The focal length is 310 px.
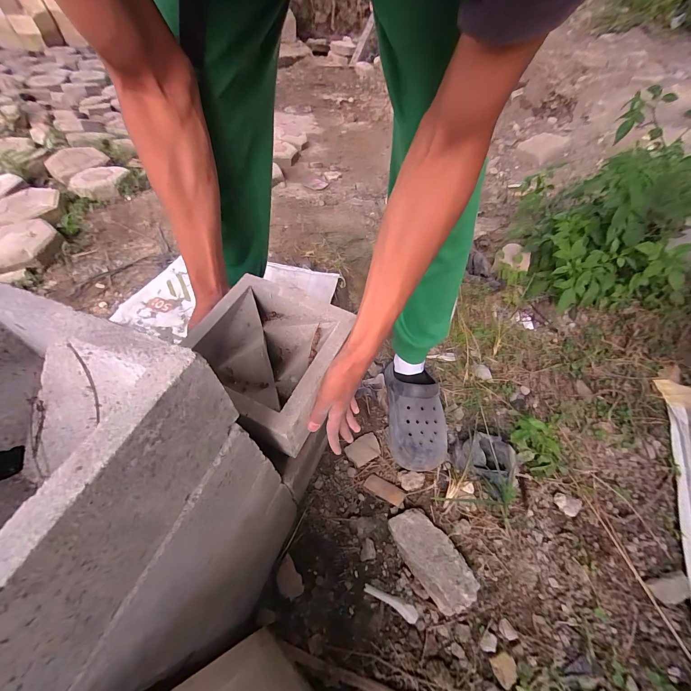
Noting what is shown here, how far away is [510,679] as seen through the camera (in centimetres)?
43.9

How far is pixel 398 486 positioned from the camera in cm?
60.6

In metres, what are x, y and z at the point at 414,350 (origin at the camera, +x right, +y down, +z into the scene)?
(0.136, 0.009, 0.612)

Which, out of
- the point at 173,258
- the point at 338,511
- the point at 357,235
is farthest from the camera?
the point at 357,235

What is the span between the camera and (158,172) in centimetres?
35.8

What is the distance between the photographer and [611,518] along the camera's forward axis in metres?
0.531

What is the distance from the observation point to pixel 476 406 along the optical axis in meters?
0.696

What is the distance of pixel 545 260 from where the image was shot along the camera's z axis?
0.853 meters

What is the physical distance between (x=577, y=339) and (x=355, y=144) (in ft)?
5.516

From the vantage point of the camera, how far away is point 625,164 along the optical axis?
27.21 inches

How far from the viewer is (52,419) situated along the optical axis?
206mm

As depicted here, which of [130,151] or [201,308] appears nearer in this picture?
[201,308]

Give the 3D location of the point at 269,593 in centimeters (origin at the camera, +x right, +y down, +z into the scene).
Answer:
(-12.3, 39.7, 49.9)

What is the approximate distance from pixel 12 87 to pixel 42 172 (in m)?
1.126

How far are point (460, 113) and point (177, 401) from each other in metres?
0.308

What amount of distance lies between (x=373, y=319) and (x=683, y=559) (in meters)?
0.628

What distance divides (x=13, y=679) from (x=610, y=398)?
0.878 meters

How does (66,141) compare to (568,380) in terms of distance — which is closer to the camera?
(568,380)

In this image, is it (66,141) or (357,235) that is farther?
(66,141)

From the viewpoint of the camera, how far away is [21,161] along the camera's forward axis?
1188 mm

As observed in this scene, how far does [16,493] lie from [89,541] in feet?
0.283

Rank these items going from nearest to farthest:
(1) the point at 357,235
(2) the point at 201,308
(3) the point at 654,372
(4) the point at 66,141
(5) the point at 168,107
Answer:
(5) the point at 168,107, (2) the point at 201,308, (3) the point at 654,372, (1) the point at 357,235, (4) the point at 66,141

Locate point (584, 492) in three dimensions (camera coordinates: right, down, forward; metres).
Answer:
(0.427, 0.263, 0.556)
